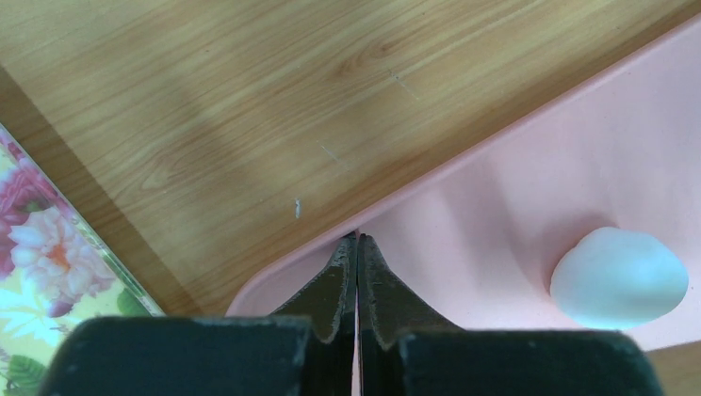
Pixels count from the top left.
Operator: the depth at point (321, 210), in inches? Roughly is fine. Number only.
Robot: 6
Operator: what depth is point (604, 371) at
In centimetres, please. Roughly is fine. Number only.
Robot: 3
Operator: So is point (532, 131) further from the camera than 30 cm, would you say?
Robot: no
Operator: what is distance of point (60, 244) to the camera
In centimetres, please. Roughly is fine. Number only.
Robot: 13
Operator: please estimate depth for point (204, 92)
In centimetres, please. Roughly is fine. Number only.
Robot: 13
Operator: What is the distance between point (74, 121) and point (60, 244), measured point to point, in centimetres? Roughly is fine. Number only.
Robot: 4
